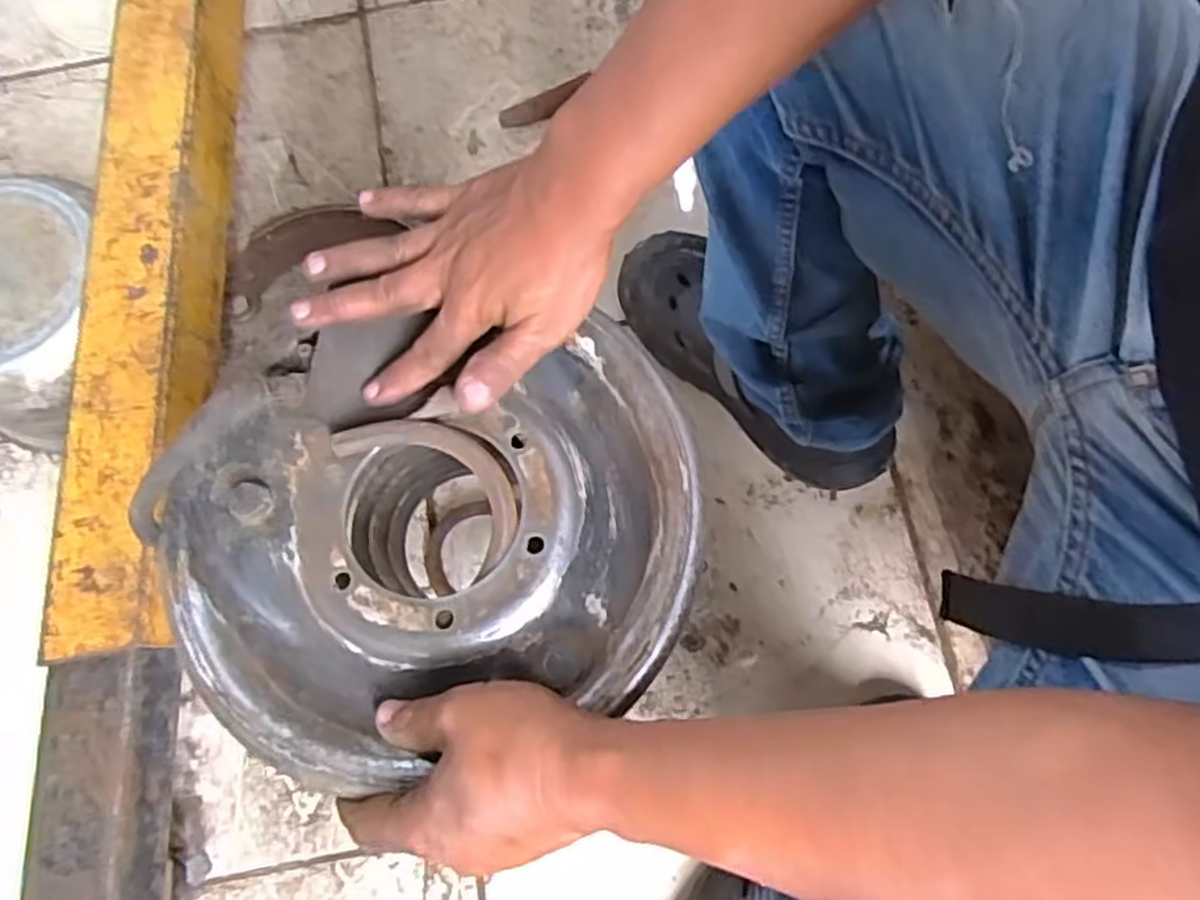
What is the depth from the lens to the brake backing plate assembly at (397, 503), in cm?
41.4
